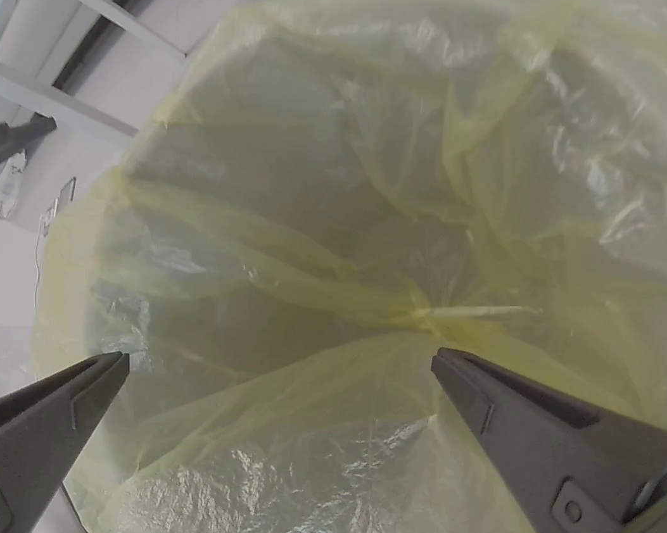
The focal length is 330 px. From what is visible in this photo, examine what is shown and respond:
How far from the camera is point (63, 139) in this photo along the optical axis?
98.9 centimetres

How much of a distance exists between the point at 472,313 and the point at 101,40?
1.761 m

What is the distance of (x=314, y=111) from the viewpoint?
13.7 centimetres

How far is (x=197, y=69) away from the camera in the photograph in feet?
0.388

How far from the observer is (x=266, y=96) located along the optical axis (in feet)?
0.425

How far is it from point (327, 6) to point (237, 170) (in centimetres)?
9.4

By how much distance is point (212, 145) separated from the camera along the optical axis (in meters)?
0.145

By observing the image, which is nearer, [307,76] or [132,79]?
[307,76]

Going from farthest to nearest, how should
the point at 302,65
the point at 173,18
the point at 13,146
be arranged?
the point at 173,18 → the point at 13,146 → the point at 302,65

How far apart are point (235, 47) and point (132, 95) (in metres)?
0.862

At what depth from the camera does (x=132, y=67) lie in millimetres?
748

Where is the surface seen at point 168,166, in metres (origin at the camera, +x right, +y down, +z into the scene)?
(-0.081, -0.047, 0.144)

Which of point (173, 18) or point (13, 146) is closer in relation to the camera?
point (13, 146)

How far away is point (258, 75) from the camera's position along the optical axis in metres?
0.120

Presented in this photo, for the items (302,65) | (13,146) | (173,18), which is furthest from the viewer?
(173,18)

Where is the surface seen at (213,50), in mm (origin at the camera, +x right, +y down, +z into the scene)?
(-49, -90, 113)

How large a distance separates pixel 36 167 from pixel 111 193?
1.789m

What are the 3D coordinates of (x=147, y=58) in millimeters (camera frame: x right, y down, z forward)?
(-520, -576, 708)

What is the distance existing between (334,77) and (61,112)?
1.155 feet

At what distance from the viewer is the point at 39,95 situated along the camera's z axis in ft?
0.763

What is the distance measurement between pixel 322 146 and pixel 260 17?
70mm

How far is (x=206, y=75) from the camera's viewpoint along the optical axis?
118mm
